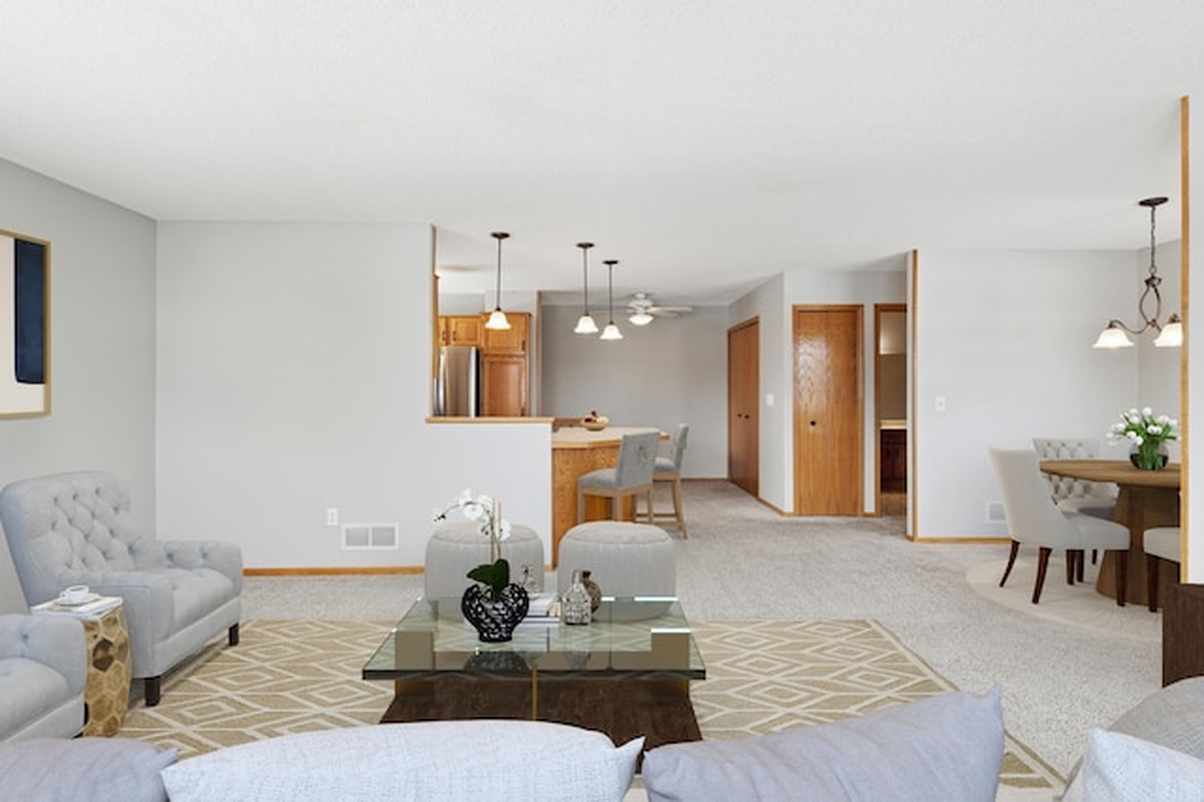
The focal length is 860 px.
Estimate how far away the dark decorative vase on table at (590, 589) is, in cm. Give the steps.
Endpoints: (584, 570), (597, 610)
Physical size ≈ 16.9 cm
Size in pixels = √((597 − 584)² + (610 − 570)²) = 42 px
Depth = focal length × physical size ÷ size in pixels = 860 × 16.9 ÷ 42 = 346.0 cm
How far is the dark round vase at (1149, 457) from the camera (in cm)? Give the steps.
Endpoints: (1129, 458), (1169, 458)
Physical size ≈ 23.0 cm
Size in pixels = 1169 − 1129 = 40 px
Depth = focal length × physical size ÷ size in pixels = 860 × 23.0 ÷ 40 = 494.5 cm
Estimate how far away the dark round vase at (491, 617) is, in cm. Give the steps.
Endpoints: (460, 606), (529, 606)
Physical size ≈ 24.1 cm
Size in pixels = 529 − 460 = 69 px
Depth = focal length × physical size ÷ size in pixels = 860 × 24.1 ÷ 69 = 300.4 cm
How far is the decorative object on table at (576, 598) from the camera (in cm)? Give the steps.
Endpoints: (576, 571), (576, 625)
Physical size ≈ 20.6 cm
Size in pixels = 625 − 571 = 54 px
Depth = focal length × physical size ÷ size in pixels = 860 × 20.6 ÷ 54 = 328.1 cm
